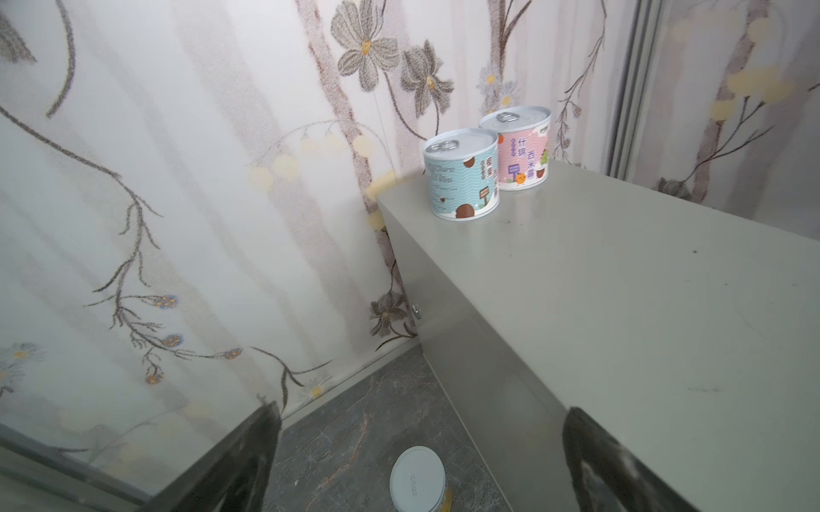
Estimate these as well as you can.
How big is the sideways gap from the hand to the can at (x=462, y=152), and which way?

Estimate: 44 millimeters to the right.

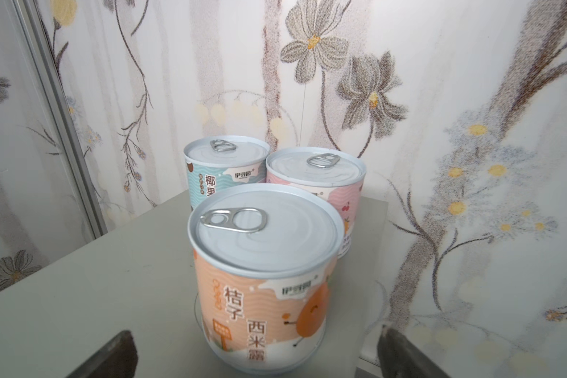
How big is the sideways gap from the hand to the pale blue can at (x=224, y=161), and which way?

Estimate: 23 millimeters to the left.

